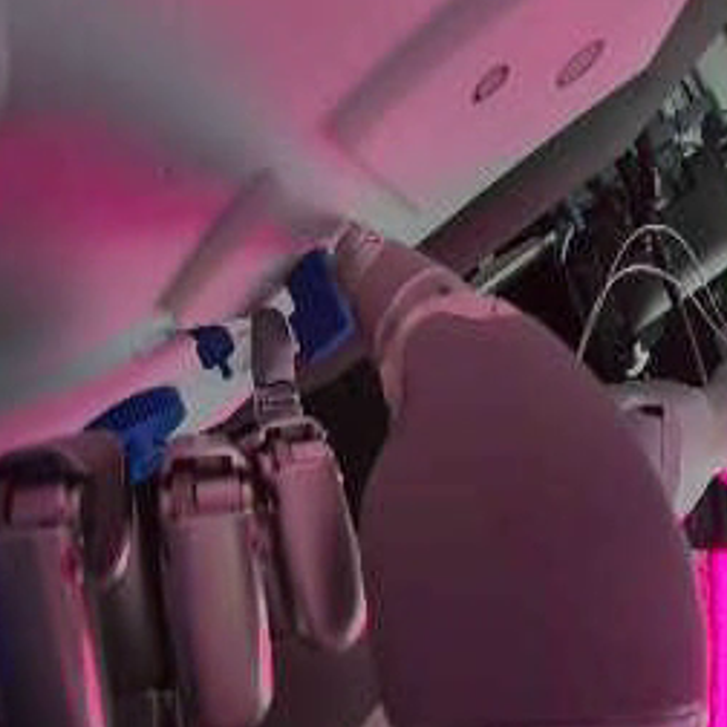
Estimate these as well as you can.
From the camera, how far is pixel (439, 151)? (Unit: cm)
12.4

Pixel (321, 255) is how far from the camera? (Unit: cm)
13.3

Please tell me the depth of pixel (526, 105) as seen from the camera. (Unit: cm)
12.8

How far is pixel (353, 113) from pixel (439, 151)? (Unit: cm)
4.6

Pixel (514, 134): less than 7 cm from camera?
nope

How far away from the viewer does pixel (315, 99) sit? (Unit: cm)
8.0

